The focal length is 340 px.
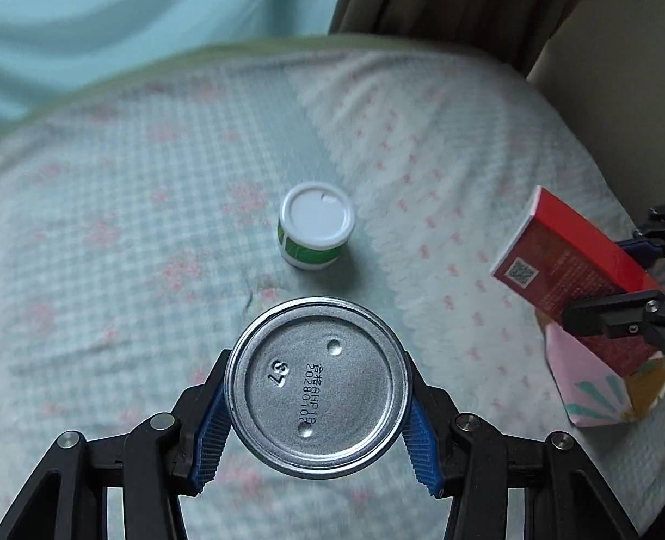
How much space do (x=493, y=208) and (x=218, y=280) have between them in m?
0.349

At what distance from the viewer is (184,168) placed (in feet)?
1.152

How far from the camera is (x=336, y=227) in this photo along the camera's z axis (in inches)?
11.63

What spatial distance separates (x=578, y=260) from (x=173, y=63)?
0.595 meters

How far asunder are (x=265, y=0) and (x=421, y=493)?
947 mm

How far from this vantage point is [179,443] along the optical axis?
7.1cm

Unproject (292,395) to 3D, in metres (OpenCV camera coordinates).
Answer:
(-0.012, 0.038, 0.096)

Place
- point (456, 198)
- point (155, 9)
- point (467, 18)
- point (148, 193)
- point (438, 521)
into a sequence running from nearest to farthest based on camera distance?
1. point (438, 521)
2. point (148, 193)
3. point (456, 198)
4. point (155, 9)
5. point (467, 18)

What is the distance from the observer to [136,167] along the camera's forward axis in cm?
34.1

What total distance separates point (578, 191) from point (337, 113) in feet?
1.434

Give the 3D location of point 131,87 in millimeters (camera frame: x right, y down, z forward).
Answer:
(-307, -288, 395)

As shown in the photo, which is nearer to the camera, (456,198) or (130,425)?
(130,425)

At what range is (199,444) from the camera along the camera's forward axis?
7.1cm

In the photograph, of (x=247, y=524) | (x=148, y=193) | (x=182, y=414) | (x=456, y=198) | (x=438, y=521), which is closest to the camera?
(x=182, y=414)

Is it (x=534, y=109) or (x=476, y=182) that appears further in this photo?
(x=534, y=109)

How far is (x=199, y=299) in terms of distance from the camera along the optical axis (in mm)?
292

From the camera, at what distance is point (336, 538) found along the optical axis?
0.220m

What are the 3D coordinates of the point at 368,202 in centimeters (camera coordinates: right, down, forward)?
(4.0, -7.7, 37.2)

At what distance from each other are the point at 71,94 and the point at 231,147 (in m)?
0.349

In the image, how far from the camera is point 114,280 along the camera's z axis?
282 millimetres

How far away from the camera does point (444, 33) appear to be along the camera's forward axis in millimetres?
647

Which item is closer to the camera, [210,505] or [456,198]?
[210,505]

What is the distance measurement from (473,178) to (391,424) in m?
0.407
